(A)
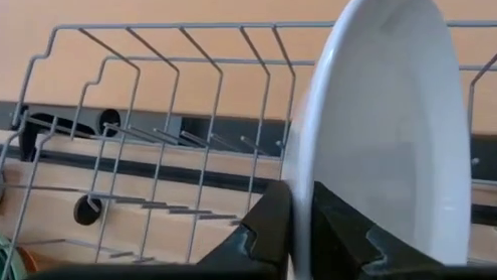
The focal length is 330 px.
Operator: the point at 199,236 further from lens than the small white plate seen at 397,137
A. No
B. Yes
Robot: B.
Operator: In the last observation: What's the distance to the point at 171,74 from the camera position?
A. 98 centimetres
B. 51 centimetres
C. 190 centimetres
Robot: B.
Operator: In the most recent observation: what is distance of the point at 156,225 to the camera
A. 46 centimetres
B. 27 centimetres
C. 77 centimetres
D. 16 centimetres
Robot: A.
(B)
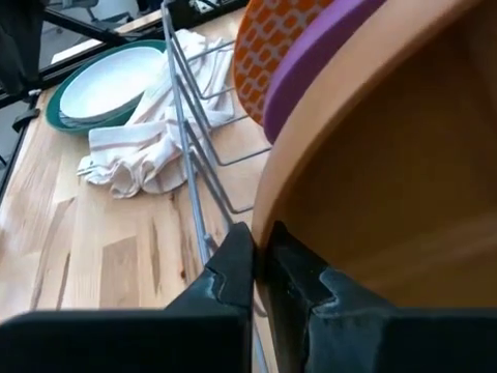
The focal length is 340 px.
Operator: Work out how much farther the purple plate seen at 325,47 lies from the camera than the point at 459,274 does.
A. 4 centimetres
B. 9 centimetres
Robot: A.
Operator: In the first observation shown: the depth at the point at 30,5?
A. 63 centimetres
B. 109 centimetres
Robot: A.
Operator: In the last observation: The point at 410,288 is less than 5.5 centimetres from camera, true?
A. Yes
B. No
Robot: B.
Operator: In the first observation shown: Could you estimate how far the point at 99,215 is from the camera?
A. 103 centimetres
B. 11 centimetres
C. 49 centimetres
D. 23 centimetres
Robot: C.
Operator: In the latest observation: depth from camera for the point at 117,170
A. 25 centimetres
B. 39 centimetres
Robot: B.
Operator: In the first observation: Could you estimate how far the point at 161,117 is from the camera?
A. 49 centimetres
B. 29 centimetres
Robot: A.
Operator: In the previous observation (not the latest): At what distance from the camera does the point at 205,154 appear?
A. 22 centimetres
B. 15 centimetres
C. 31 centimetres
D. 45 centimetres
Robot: D.
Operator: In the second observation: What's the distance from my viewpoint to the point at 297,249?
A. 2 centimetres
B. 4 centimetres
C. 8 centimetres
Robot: C.
